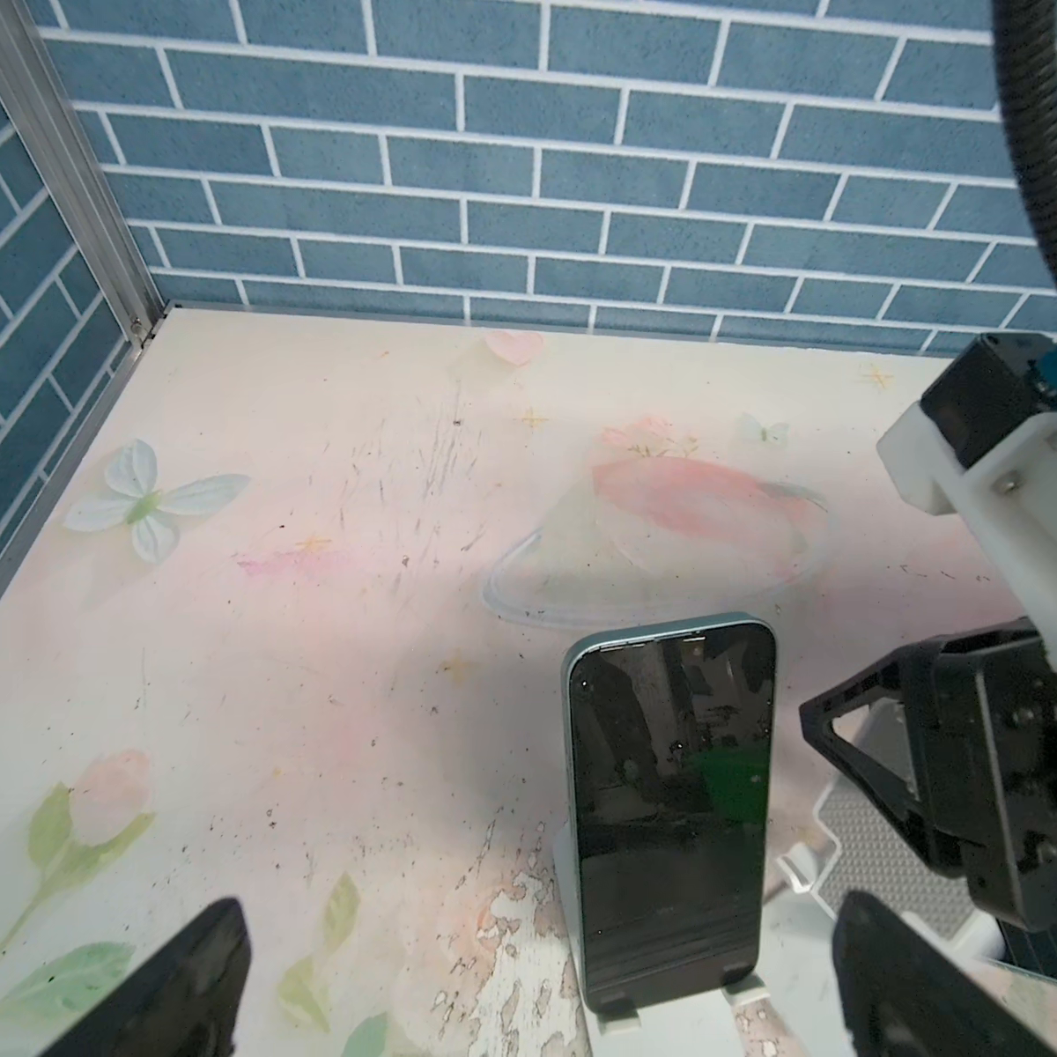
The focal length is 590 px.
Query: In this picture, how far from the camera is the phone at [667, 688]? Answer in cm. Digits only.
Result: 19.0
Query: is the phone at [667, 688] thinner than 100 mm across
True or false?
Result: true
